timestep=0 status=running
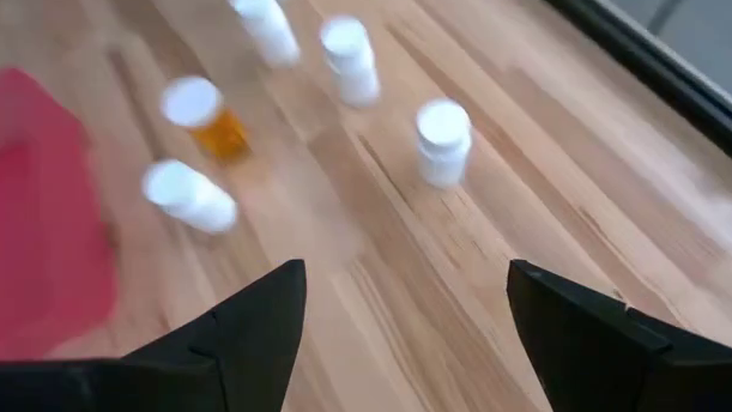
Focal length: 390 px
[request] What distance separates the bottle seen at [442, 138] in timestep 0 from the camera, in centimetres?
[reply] Approx. 26.6 cm
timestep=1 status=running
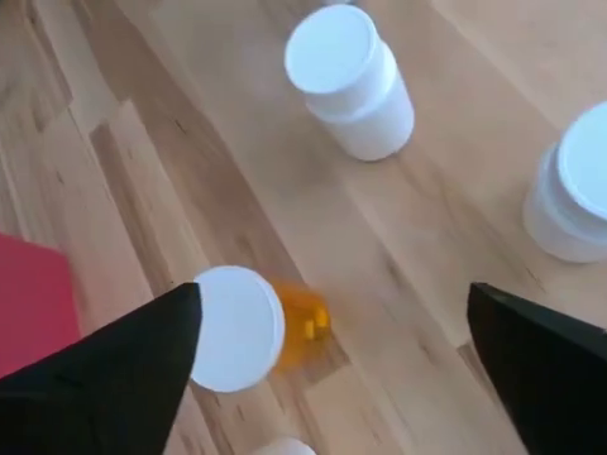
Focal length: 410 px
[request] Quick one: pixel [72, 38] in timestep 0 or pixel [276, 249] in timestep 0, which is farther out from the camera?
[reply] Pixel [72, 38] in timestep 0
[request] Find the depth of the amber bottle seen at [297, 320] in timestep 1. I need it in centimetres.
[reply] Approx. 18.1 cm
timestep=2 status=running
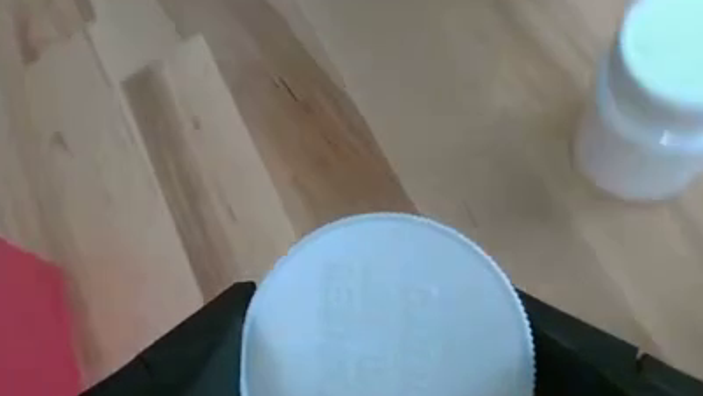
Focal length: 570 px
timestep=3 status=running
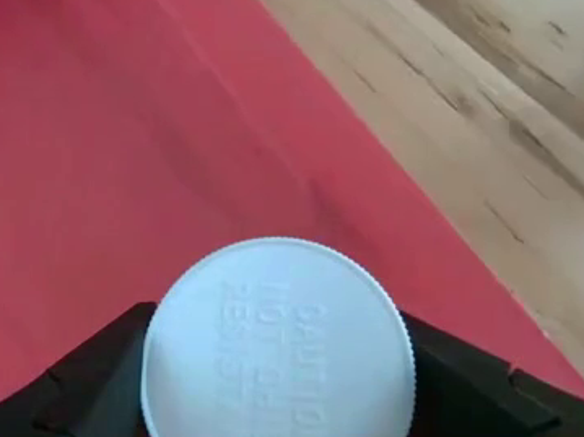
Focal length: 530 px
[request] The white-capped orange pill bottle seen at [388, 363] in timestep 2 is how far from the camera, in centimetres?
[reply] Approx. 8.5 cm
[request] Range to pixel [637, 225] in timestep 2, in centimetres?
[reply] Approx. 19.1 cm
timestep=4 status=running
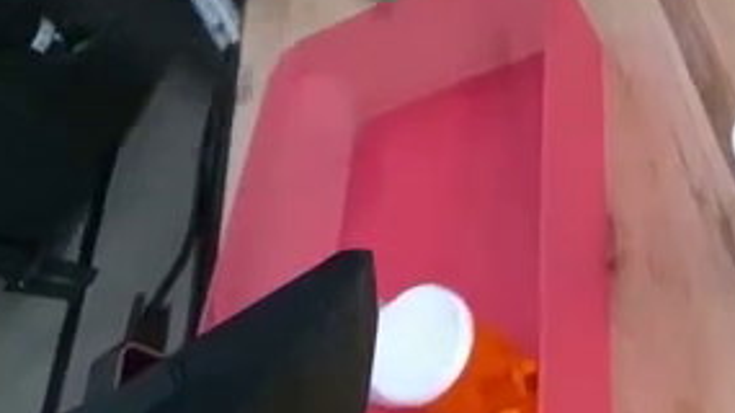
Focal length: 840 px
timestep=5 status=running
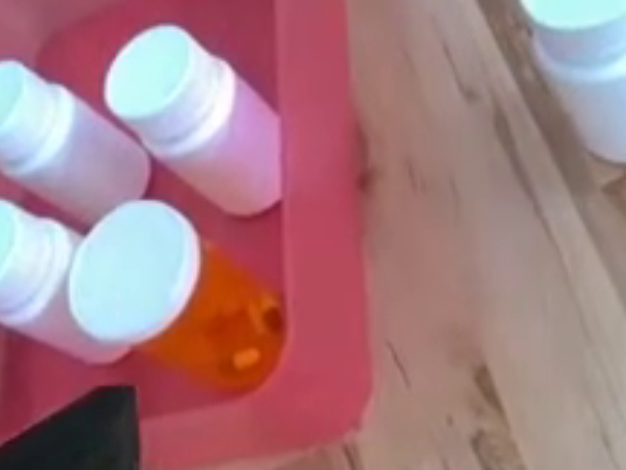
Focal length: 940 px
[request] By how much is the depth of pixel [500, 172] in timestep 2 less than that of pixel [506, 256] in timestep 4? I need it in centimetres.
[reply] 19.4 cm
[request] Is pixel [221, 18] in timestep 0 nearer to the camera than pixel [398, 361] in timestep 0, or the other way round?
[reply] Pixel [398, 361] in timestep 0
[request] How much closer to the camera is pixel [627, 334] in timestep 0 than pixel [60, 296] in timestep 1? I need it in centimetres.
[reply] 20.0 cm
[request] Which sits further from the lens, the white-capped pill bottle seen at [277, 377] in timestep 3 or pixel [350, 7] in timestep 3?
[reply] Pixel [350, 7] in timestep 3
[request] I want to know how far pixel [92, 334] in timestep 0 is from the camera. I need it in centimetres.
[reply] Approx. 33.0 cm
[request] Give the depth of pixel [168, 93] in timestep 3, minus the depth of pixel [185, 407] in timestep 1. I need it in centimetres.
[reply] -3.4 cm
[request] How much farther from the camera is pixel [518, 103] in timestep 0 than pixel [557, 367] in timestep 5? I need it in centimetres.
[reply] 6.6 cm
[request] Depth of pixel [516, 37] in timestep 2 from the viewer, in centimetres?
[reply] Approx. 21.9 cm
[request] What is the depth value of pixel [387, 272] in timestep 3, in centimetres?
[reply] Approx. 16.9 cm
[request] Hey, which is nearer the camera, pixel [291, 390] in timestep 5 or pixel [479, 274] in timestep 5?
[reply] Pixel [291, 390] in timestep 5
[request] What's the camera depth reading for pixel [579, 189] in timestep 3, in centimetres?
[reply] Approx. 16.9 cm
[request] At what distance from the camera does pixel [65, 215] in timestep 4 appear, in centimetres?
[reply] Approx. 274.2 cm
